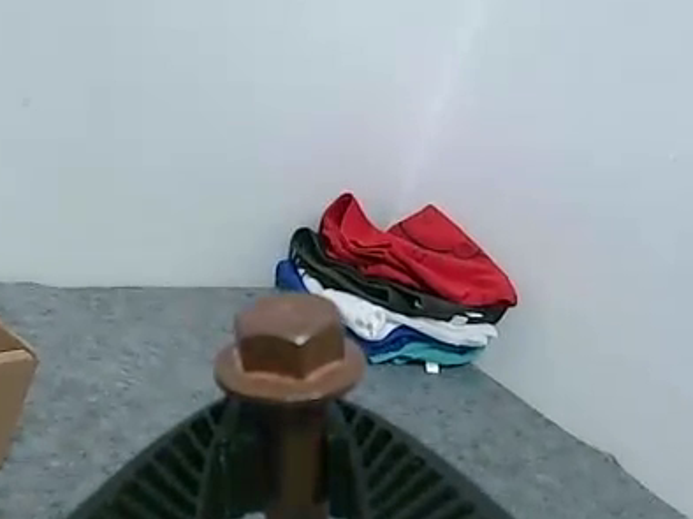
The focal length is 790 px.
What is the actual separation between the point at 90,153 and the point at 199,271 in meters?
0.161

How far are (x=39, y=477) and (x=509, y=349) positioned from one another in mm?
491

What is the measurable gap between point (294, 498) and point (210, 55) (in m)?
0.515

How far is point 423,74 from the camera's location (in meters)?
0.773

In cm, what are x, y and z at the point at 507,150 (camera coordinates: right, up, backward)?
(15.4, 10.4, -76.6)

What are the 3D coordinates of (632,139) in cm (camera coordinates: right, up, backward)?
(24.5, 10.2, -68.9)

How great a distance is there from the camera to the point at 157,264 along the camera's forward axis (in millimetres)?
647

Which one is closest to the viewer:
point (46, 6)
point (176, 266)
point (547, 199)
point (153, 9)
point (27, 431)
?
point (27, 431)

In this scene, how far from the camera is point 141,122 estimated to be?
1.887 ft

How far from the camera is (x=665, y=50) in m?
0.671

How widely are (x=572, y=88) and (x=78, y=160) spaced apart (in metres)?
0.434

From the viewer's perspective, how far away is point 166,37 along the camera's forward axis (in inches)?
22.02

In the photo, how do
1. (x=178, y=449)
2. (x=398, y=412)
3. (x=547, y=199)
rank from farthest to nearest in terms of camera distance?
(x=547, y=199) > (x=398, y=412) > (x=178, y=449)

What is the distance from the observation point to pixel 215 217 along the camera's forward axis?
669 mm

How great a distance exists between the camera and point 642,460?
68.7 cm

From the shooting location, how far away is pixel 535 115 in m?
0.746

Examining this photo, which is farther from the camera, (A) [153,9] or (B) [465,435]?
(B) [465,435]

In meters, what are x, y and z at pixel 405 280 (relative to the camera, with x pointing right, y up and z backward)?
(0.053, -0.019, -0.715)

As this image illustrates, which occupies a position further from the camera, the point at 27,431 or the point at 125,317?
the point at 125,317

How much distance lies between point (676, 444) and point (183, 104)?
48.8cm

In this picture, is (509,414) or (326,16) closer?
(326,16)

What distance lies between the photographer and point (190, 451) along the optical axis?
0.113 m

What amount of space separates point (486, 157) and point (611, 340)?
211 mm
